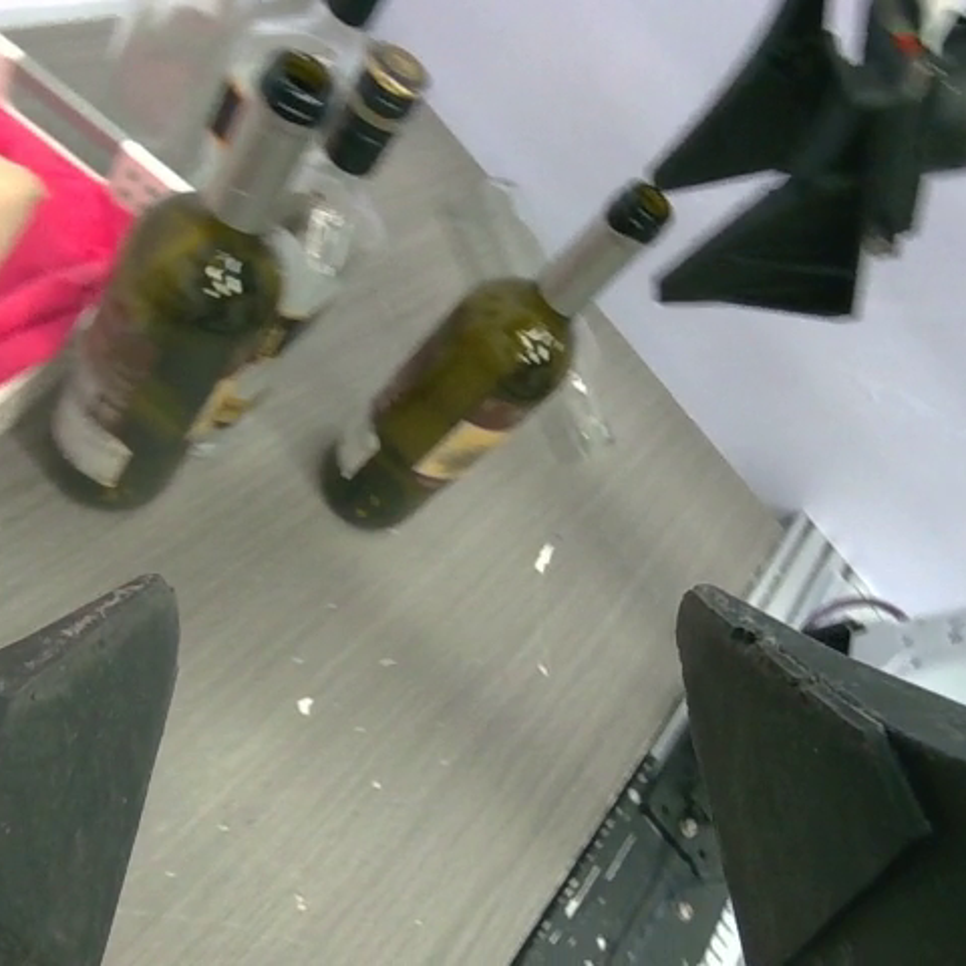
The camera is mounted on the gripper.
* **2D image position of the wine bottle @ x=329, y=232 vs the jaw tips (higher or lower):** Higher
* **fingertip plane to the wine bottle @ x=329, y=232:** 27.7 cm
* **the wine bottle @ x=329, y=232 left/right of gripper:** Left
